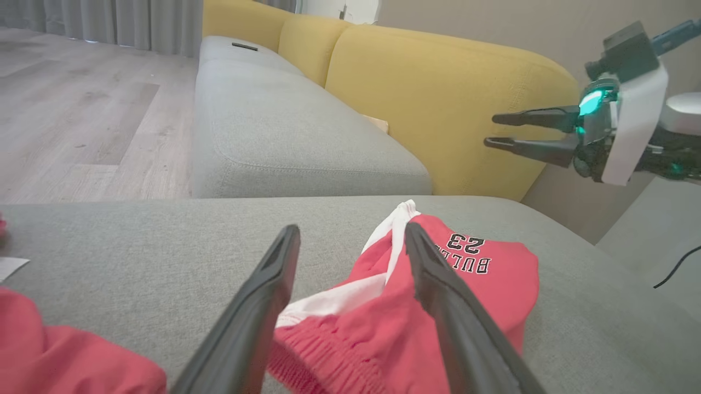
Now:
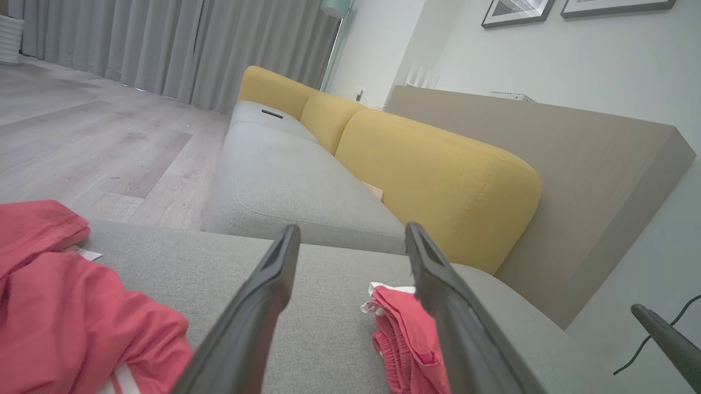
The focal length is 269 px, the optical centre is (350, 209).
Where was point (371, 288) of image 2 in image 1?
hidden
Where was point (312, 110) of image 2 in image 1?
[291, 37]
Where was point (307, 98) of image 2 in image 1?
[282, 24]
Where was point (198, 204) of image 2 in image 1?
[181, 163]
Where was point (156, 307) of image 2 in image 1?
[100, 363]
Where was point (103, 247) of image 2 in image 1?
[31, 247]
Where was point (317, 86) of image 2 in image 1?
[292, 8]
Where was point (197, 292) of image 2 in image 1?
[180, 297]
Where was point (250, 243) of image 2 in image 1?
[245, 207]
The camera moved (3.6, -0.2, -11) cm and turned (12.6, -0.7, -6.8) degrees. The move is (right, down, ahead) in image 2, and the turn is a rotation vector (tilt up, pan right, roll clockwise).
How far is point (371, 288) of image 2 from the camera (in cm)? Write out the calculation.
Same point in image 1: hidden, so can't triangulate
Depth by eye ≈ 33.0 cm
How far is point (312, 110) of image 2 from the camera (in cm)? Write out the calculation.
Same point in image 1: (291, 37)
Lens distortion: small
Without the rotation = (291, 37) rotated by (-12.6, 0.7, 6.8) degrees = (316, 107)
Parallax in x = 316 − 312 = 4 px, too small to triangulate
Depth by eye ≈ 235.3 cm
